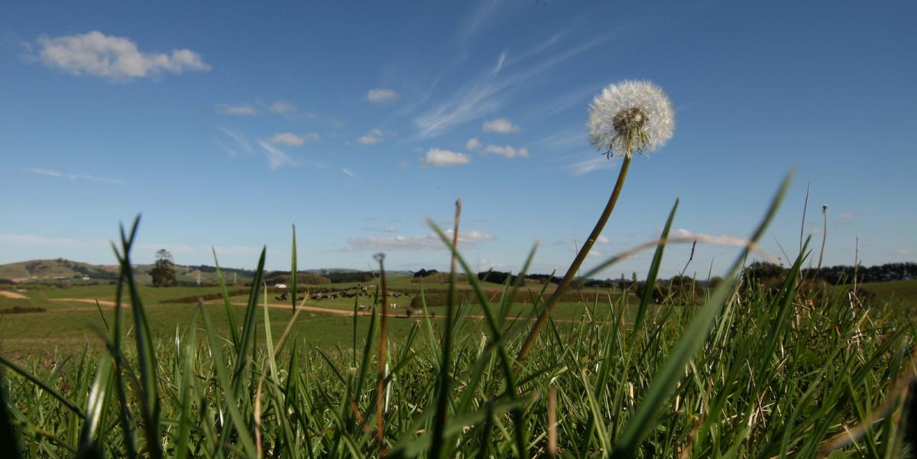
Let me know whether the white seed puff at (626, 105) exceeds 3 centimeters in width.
yes

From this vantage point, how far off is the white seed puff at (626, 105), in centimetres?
35.2 centimeters

